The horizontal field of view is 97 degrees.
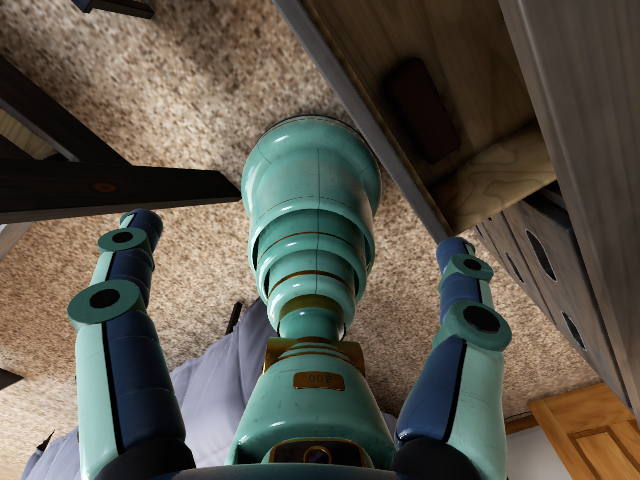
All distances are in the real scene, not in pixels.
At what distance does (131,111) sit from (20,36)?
1.028ft

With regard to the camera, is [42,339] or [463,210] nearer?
[463,210]

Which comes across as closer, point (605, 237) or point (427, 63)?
point (605, 237)

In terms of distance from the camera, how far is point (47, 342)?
1.558m

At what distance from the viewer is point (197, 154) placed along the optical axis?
100.7 cm

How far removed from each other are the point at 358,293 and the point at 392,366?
1390 mm

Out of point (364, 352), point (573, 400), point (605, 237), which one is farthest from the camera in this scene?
point (573, 400)

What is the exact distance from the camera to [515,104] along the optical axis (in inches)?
18.02

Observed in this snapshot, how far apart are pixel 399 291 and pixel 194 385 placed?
98.4cm

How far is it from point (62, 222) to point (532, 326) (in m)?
2.334

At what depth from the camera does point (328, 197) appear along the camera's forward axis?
1.981 feet

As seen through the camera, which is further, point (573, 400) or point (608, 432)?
point (573, 400)

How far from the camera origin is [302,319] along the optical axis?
45.9 cm

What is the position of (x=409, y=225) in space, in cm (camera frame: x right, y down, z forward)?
(37.7, -6.1, 119.0)

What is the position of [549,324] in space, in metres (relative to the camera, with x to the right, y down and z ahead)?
(1.272, 0.468, 1.566)

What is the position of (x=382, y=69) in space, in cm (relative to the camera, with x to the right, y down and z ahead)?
(9.4, -25.8, 42.7)

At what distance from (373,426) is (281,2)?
40.7 centimetres

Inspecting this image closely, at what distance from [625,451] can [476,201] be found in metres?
2.330

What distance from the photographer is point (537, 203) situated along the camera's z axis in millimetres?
417

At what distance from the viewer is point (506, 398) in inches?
78.85

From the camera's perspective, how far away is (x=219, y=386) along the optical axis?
98.0 centimetres

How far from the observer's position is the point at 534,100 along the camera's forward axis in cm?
22.9

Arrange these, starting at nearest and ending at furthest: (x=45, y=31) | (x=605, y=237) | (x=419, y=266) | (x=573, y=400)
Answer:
(x=605, y=237) < (x=45, y=31) < (x=419, y=266) < (x=573, y=400)
